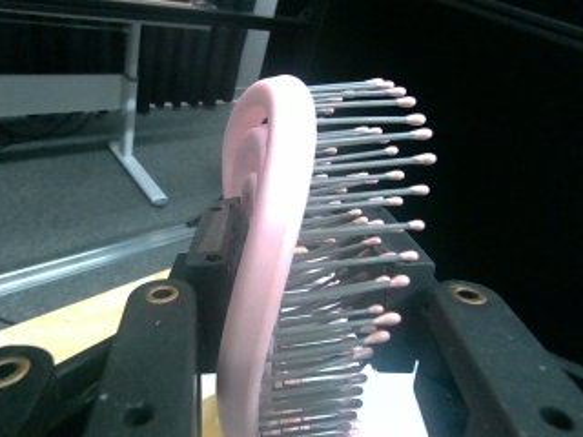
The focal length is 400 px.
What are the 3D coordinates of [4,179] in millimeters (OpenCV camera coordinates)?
(-1108, -152, 1423)

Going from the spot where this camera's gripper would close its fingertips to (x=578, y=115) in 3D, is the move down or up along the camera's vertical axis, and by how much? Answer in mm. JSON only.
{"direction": "up", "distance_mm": 217}

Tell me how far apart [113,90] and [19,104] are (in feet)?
1.160

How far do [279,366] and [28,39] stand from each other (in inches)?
73.23

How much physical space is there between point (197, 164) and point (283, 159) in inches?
75.62

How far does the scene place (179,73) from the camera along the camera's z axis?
2.166 metres

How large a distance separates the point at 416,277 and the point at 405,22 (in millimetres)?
1150

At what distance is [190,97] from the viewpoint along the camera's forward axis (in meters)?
2.325

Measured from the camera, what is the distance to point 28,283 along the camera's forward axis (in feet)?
3.641

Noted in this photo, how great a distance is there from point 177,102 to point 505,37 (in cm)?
180.5

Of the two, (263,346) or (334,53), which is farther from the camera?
(334,53)

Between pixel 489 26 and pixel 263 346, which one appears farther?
pixel 489 26

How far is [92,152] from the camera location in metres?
1.732

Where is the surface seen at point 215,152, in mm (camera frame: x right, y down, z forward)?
(-402, -350, 2059)

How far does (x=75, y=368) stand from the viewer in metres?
0.059

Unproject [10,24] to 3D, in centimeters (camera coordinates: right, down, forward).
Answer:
(-105.4, -72.9, 138.0)

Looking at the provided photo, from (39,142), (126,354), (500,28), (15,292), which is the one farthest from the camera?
(39,142)

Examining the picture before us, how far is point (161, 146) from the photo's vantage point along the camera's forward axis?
1950 millimetres

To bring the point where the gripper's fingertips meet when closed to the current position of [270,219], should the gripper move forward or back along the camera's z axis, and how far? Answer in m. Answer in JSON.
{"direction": "back", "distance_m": 0.050}

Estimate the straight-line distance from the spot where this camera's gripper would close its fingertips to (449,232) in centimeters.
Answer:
101.8

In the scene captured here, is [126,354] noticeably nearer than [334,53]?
Yes

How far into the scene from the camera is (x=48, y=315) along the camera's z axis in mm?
416

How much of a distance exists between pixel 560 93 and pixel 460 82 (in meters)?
0.208

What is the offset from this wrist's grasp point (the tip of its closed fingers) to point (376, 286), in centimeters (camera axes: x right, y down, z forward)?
(1.8, 0.6, -3.4)

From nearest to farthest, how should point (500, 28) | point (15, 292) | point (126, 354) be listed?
point (126, 354)
point (500, 28)
point (15, 292)

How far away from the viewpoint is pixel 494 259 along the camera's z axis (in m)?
0.988

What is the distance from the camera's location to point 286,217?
6.4 cm
